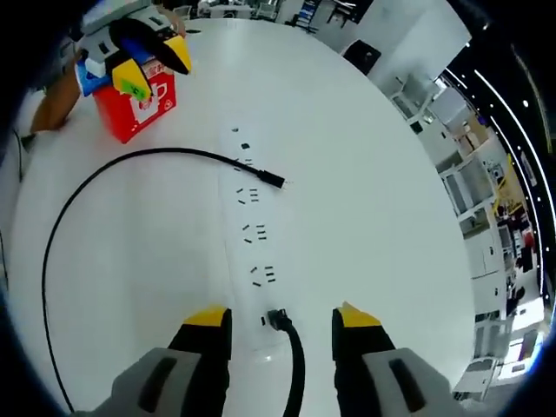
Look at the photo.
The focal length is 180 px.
Q1. Let me know the depth of point column 259, row 136. Reply in plain English.
A1. Approximately 23.0 centimeters.

Q2. Let me check the distance from point column 174, row 81 to point column 162, row 144. Reply in plain English.
A2. That's roughly 10.5 centimeters.

Q3. Of point column 162, row 144 and point column 303, row 122, which sits deeper in the scene? Reply in plain English.
A3. Point column 303, row 122 is more distant.

Q4. Estimate how far from the lens point column 321, row 153 is. Reply in plain English.
A4. Its depth is about 25.2 centimeters.

Q5. So how far away from us is point column 271, row 279 in this picture? Reply in plain English.
A5. 16.8 centimeters.

Q6. Compute the norm of the vector from point column 303, row 122 to point column 242, row 110. Reply in plain English.
A6. Close to 10.0 centimeters.

